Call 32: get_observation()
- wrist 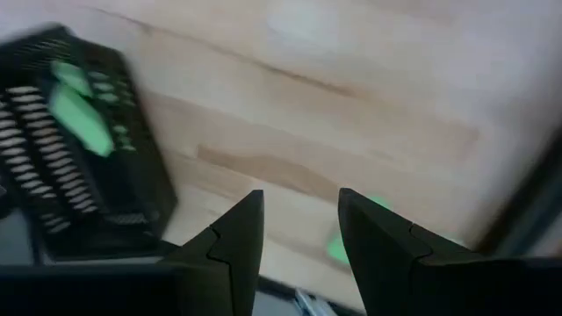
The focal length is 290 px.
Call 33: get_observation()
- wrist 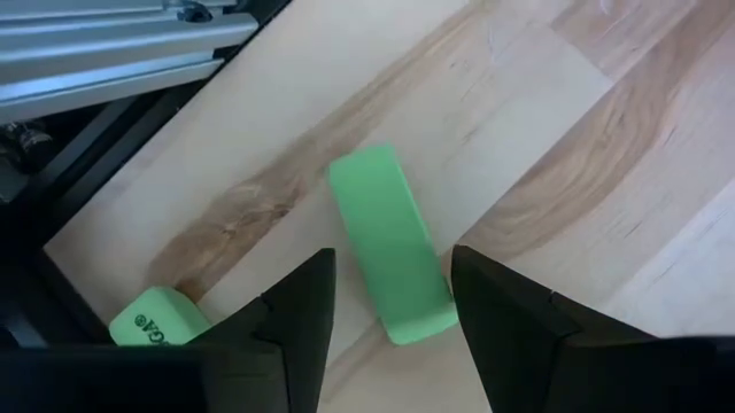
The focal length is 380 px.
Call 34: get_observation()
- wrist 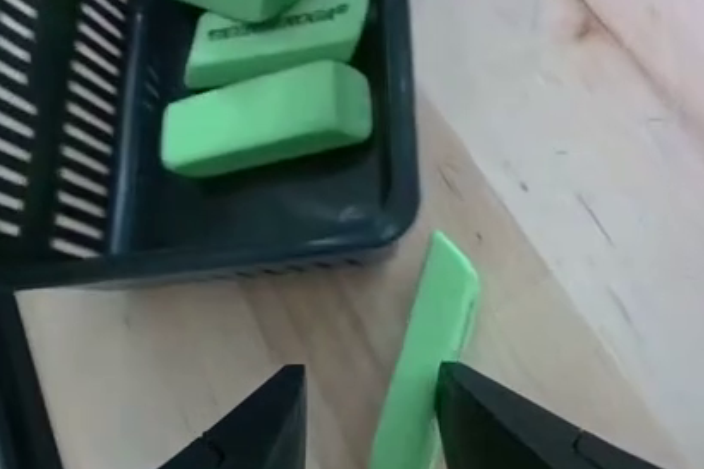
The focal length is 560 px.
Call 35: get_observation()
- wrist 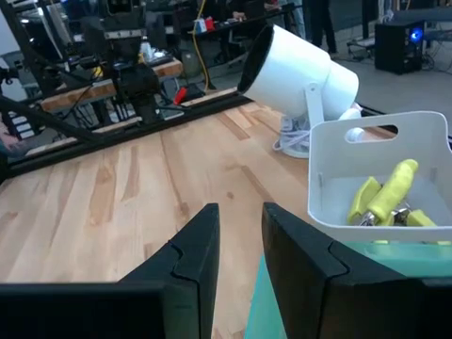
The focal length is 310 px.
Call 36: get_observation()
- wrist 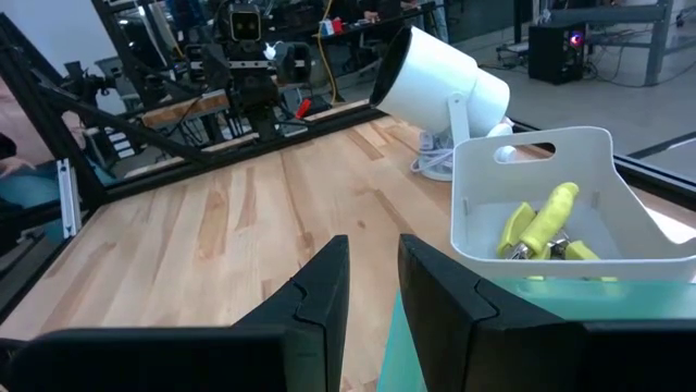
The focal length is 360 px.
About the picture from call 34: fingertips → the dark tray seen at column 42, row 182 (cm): 11.3
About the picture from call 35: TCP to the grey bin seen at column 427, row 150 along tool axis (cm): 22.5
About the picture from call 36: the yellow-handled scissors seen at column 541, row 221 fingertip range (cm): 23.4
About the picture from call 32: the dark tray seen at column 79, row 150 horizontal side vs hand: left
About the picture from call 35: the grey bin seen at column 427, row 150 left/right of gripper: right
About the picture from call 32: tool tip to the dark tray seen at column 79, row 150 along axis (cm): 13.5
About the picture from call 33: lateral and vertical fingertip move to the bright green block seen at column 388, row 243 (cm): 0.5 to the left, 1.1 up
